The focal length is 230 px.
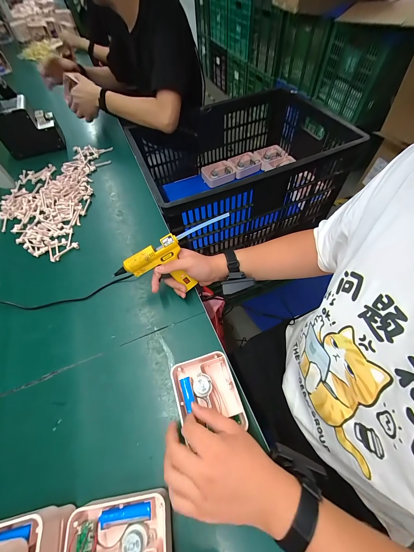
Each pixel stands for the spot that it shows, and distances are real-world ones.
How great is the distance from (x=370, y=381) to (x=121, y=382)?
0.397 metres

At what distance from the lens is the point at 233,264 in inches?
18.81

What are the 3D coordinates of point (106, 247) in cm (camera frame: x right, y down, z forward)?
(-26.5, -7.6, 60.0)

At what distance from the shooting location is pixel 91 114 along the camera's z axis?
2.798ft

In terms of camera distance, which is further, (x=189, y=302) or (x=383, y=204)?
(x=189, y=302)

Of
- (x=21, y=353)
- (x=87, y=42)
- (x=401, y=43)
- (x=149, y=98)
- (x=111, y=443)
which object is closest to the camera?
(x=111, y=443)

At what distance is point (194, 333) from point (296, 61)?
239.0 centimetres

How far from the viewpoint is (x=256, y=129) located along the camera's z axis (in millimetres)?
1014

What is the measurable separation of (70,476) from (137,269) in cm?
34.3

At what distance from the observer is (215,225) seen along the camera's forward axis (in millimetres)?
773

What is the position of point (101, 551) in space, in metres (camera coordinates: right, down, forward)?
(-0.133, 0.347, 0.287)

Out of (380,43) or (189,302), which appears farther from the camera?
(380,43)

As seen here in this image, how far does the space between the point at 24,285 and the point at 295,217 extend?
882mm

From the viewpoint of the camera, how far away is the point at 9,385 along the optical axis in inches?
16.63

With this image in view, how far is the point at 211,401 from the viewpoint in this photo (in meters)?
0.368

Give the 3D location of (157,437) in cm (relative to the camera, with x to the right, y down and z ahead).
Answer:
(-8.2, 26.6, 37.5)

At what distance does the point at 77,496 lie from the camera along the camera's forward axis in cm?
33.4

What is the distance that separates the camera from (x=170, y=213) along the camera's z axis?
23.21 inches

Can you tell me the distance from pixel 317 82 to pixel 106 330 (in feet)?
7.217

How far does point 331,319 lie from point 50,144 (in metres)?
1.063

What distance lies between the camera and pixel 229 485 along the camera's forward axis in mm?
261

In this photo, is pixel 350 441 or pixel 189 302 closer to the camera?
pixel 350 441

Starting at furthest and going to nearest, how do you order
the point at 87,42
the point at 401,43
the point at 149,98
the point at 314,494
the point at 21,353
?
the point at 87,42 > the point at 401,43 > the point at 149,98 > the point at 21,353 > the point at 314,494
